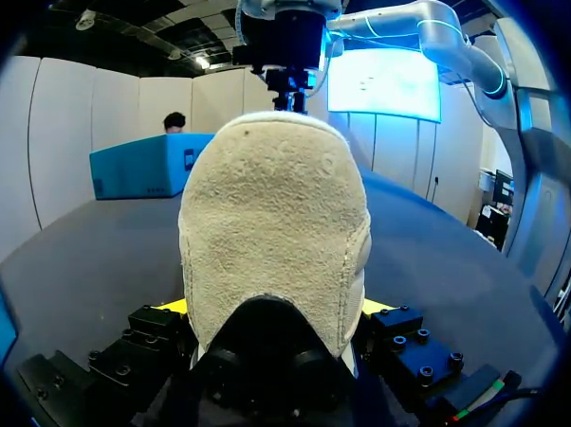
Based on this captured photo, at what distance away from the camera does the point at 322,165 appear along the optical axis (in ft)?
0.231

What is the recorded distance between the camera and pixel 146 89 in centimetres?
171.4

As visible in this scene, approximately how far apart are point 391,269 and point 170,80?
10.053 feet

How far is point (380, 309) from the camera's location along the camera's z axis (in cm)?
8.9

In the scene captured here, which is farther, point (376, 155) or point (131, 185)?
point (376, 155)

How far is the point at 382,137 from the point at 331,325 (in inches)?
90.25

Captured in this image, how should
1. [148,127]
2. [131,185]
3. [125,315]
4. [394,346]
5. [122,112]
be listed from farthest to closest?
1. [148,127]
2. [122,112]
3. [131,185]
4. [125,315]
5. [394,346]

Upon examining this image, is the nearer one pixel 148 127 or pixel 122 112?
pixel 122 112

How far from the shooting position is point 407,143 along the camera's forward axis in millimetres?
1845

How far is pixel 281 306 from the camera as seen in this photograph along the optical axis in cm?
6.2

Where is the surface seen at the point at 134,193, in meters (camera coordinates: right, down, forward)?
(-0.364, -0.053, 0.383)

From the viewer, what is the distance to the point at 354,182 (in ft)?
0.248

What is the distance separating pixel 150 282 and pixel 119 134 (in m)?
2.486

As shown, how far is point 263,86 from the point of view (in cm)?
208.1

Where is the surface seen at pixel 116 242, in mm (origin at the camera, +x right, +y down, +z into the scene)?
(-231, 38, 200)

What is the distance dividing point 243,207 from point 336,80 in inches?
79.49

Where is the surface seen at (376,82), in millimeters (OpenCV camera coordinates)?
(784, -1124, 1322)

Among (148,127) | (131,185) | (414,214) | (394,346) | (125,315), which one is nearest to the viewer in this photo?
(394,346)

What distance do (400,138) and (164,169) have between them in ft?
7.418

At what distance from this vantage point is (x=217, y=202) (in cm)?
7.1

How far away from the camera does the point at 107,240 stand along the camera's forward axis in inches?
7.87

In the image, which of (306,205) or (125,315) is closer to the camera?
(306,205)

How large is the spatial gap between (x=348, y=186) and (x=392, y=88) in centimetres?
178.7
